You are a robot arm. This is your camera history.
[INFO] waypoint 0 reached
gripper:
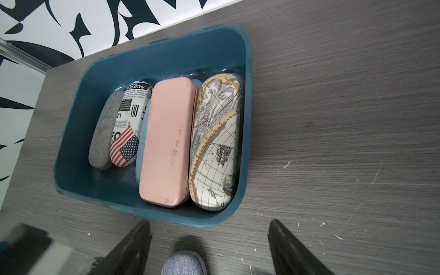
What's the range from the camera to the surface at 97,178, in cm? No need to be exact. 32
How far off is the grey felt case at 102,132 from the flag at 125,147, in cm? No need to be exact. 7
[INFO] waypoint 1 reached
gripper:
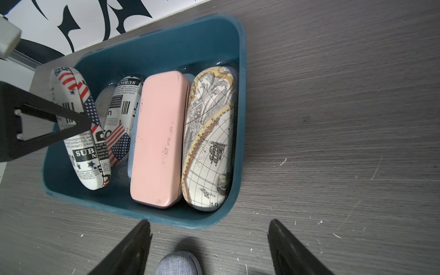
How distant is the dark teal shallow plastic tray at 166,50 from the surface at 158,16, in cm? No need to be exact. 20
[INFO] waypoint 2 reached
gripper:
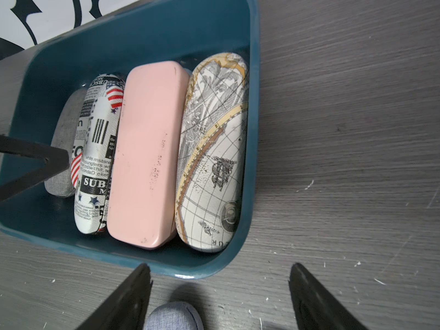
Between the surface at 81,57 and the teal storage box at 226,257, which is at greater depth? surface at 81,57
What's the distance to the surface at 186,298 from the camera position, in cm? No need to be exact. 21
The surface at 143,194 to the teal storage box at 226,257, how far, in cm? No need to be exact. 9
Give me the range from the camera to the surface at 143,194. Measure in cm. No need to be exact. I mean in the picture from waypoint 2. 17
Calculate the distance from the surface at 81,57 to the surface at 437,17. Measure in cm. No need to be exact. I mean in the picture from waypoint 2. 42
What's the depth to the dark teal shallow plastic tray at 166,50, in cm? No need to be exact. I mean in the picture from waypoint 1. 26
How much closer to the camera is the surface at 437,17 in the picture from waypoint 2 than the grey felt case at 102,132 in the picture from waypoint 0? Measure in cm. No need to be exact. 14
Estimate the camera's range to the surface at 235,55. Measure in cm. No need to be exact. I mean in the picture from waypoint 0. 24
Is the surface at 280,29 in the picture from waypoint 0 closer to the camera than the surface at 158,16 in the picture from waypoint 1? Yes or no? yes
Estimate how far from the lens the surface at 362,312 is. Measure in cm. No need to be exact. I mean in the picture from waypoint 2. 15
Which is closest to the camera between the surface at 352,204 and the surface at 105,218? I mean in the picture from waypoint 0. surface at 352,204
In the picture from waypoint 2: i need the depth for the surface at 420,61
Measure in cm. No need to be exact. 17
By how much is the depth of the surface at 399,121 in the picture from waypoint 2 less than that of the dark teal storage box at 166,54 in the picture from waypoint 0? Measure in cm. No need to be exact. 11
